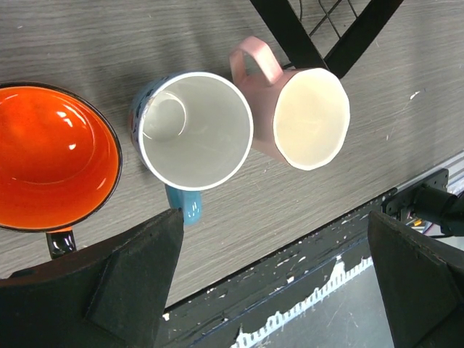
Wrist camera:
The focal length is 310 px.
Tapping the orange cup at (48,152) on its left edge sends it which way, away from the centre or toward the centre of the image?

toward the centre

If someone named the wrong side of the light blue cup at (188,115) for the orange cup at (48,152) from the camera's view, which side would the error say: right or left?

right

If the pink cup at (298,98) were mistakenly moved to exactly where the light blue cup at (188,115) is, would it shift to the left or right?

left

Trimming the image upward from its lower edge, which of the pink cup at (298,98) or the orange cup at (48,152) is the first to be trimmed off?

the orange cup

